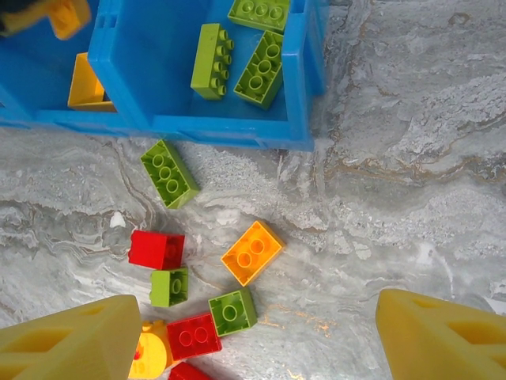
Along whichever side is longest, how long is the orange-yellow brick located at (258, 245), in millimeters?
51mm.
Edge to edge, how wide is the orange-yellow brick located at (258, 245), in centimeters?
3cm.
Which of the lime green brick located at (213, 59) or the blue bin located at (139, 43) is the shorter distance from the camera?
The blue bin.
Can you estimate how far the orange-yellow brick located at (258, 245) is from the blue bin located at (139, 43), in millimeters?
190mm.
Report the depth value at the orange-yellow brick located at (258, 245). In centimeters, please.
27cm.
